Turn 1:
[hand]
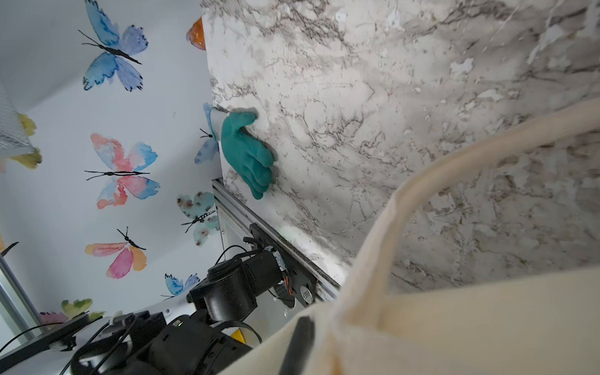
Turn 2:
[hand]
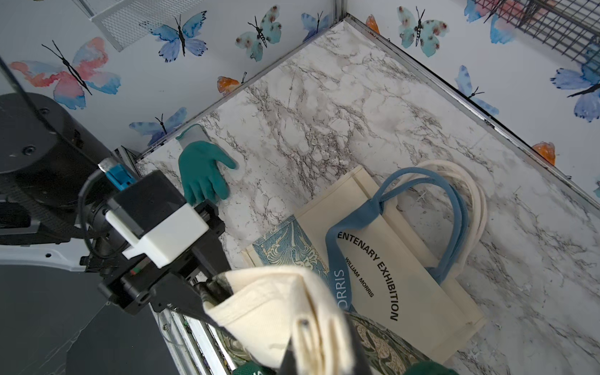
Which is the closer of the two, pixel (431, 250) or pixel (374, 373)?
In the comparison between pixel (431, 250) and pixel (374, 373), the closer to the camera is pixel (374, 373).
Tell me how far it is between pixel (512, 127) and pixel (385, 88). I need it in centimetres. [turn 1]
Pixel (385, 88) lies at a distance from pixel (512, 127) of about 10.2 centimetres.
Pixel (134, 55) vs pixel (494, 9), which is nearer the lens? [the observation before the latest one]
Depth-wise, of pixel (134, 55) and pixel (494, 9), the nearer is pixel (494, 9).
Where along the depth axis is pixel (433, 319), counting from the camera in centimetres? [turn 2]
In camera coordinates, pixel (433, 319) has a depth of 40.4 centimetres.
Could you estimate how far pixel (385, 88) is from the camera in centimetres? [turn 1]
The camera is separated from pixel (385, 88) by 21.6 centimetres.
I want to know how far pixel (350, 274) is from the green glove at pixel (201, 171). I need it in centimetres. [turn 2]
Taking depth into account, pixel (350, 274) and the green glove at pixel (201, 171) are 39.9 centimetres apart.
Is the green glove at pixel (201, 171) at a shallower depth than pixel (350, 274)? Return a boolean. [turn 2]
false
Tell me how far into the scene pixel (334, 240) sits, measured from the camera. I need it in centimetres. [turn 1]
Looking through the camera, pixel (334, 240) is about 32.5 centimetres away.
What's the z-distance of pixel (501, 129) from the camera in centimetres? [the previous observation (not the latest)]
The camera's distance to pixel (501, 129) comes out to 15.7 centimetres.
